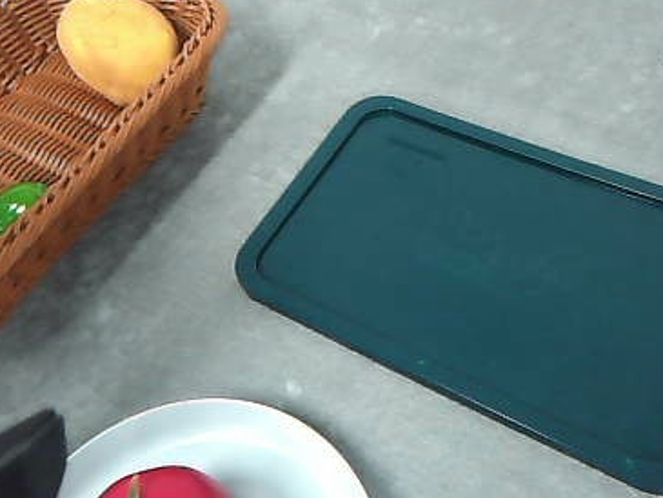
Could you estimate how far the surface at [95, 24] is from the camera? No need to be exact.
52 cm.
Guess how far the surface at [351, 258] is from the lens. No need to be exact.
47 cm.
Which has the larger depth value, the surface at [257, 400] or the surface at [313, 124]?
The surface at [313, 124].
Need depth of the surface at [618, 44] from the camera. No need to be exact.
53 cm.
Tell me how far into the scene the surface at [527, 186] sits, measured from the camera. No need to be exact.
47 cm.
